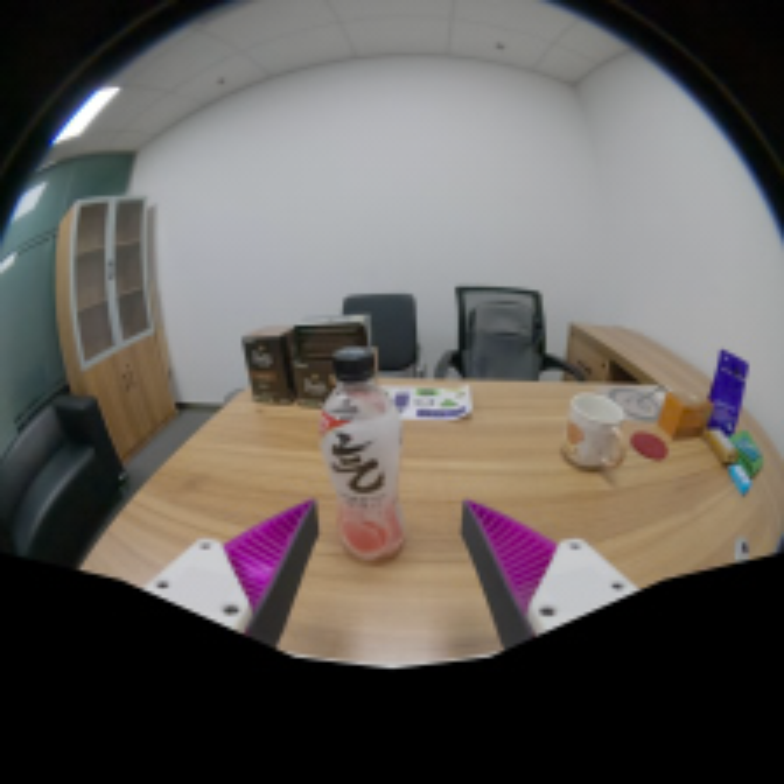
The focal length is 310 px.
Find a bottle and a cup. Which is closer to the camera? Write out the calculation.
Bottle: pixel (362, 428), depth ≈ 21.0 cm
Cup: pixel (593, 439), depth ≈ 35.2 cm
Comparison: 21.0 < 35.2
Closer to the camera: bottle
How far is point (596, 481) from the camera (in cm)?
35.2
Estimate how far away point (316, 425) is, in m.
0.54
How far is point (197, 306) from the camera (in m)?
1.77
